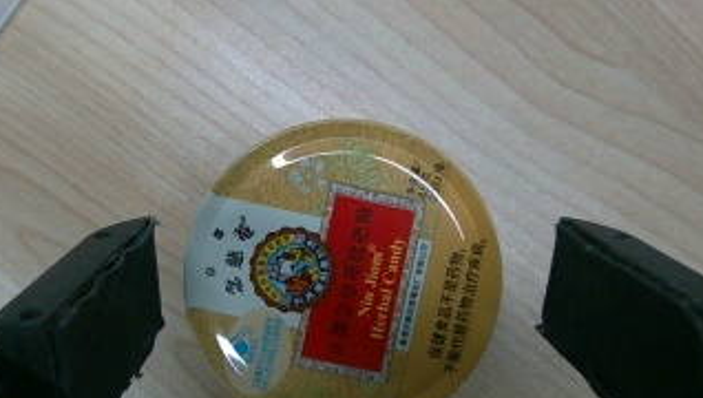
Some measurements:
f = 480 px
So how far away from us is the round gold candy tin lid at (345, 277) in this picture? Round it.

~10cm

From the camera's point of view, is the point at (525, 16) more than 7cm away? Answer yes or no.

yes

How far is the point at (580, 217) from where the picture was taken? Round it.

~14cm

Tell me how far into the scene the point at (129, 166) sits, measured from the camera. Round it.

~12cm

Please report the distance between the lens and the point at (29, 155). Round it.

~12cm

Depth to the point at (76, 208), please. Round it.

~12cm

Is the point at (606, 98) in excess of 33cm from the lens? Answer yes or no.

no

